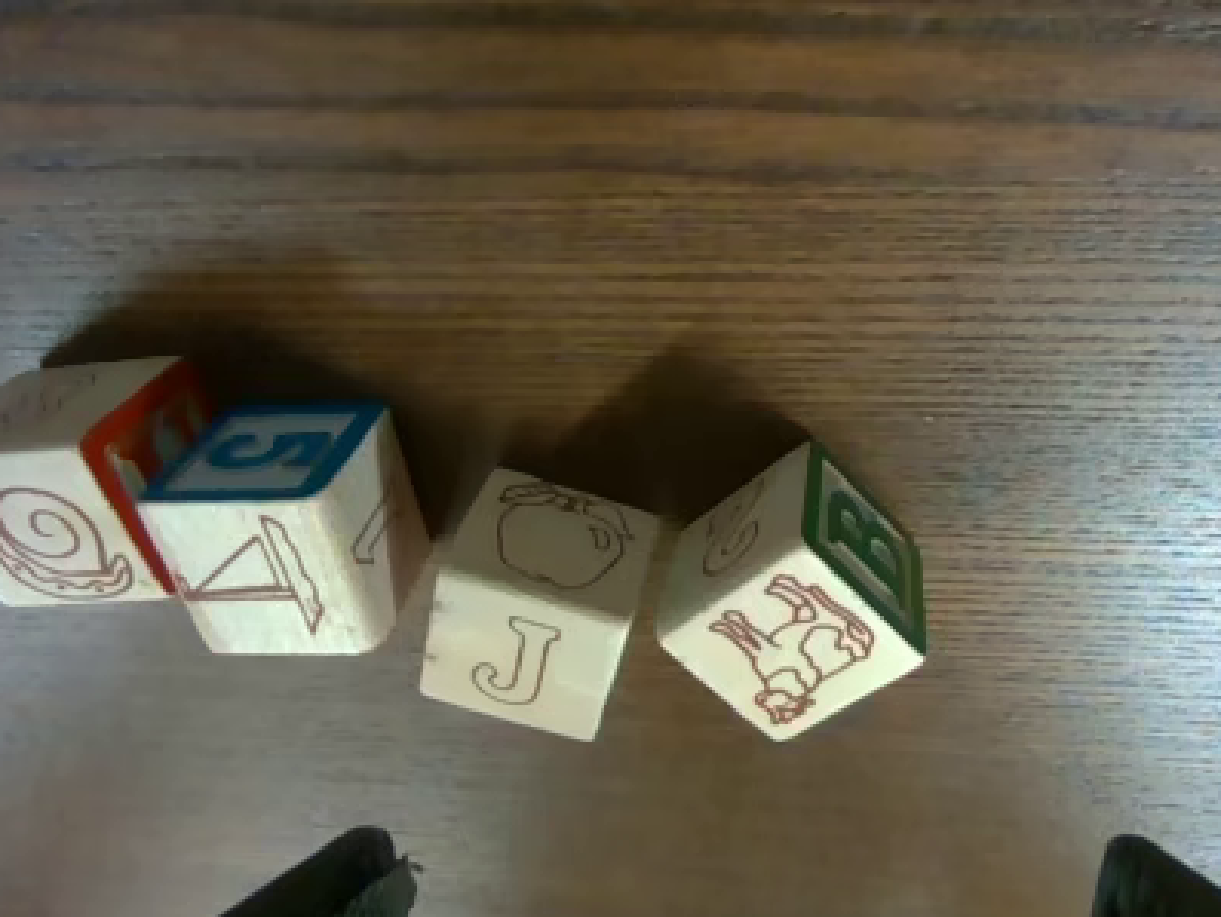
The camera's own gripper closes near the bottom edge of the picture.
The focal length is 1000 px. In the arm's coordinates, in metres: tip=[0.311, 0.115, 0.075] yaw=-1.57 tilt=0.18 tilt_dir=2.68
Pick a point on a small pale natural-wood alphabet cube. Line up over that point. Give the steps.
Small pale natural-wood alphabet cube: at (789, 611)
Spot straight below the gripper: (778, 535)
Gap right in the picture ≈ 0.002 m
Gap up in the picture ≈ -0.011 m
Picture right, in the arm's axes = (cos(yaw), sin(yaw)) = (cos(-1.57), sin(-1.57)) = (0.001, -1.000)
Picture up, in the arm's axes = (-sin(yaw), cos(yaw)) = (1.000, 0.001)
Move = gap right · picture right + gap up · picture up = 0.002 · (0.001, -1.000) + (-0.011) · (1.000, 0.001) = (-0.011, -0.002) m
Target = tip + move = (0.311, 0.115) + (-0.011, -0.002) = (0.300, 0.113) m
Distance to move = √((-0.011)² + (-0.002)²) = 0.011 m
Lined up to begin with (within 0.02 m)? 0.011 < 0.02, so yes
